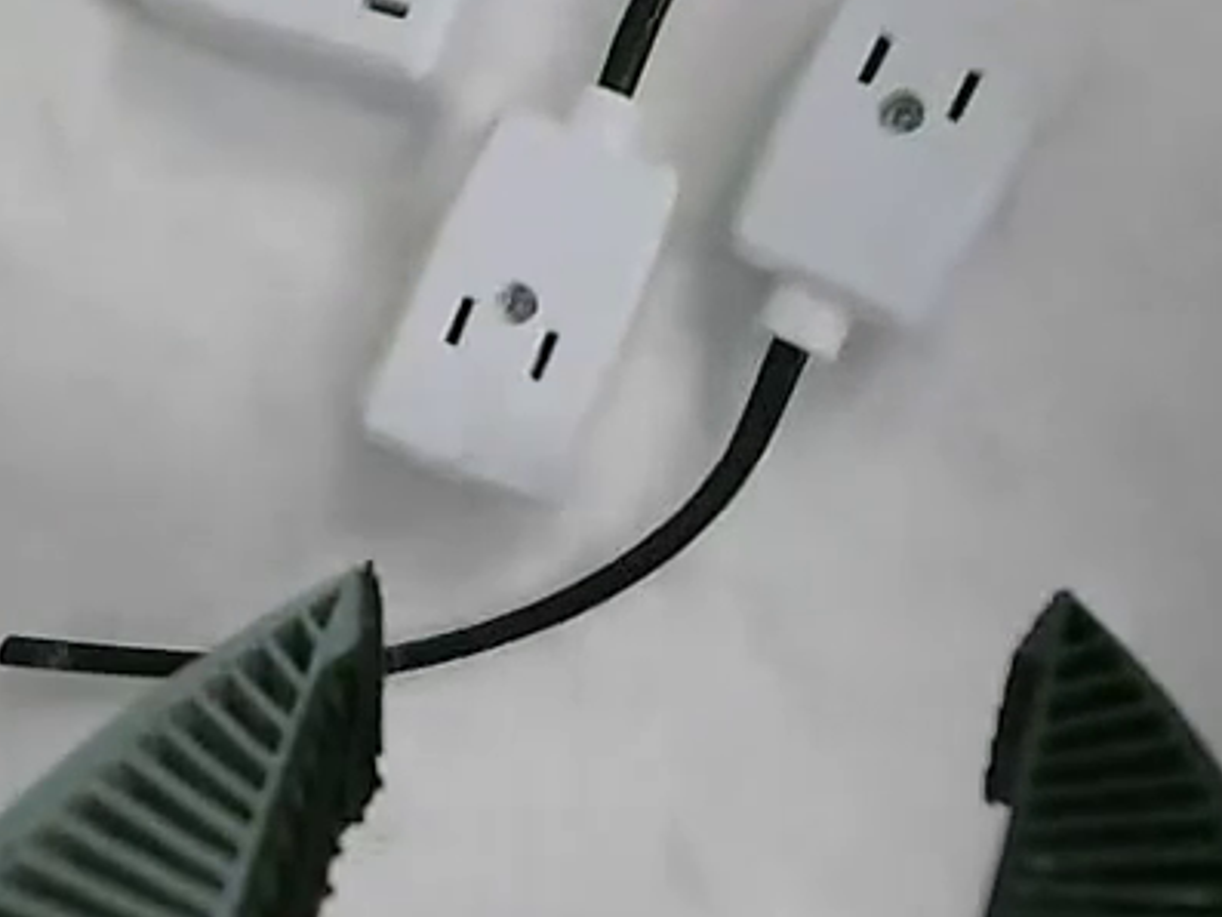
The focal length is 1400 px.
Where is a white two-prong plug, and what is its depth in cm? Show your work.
Position in the image: (494, 376)
Edges: (451, 473), (611, 97)
Apparent size = sqrt((611 - 451)**2 + (473 - 97)**2) = 409 px
True size ~ 4.9 cm
Depth = focal length * true size / apparent size = 1400 * 4.9 / 409 = 16.8 cm
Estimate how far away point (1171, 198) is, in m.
0.17
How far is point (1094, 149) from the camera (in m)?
0.17
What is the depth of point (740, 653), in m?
0.17
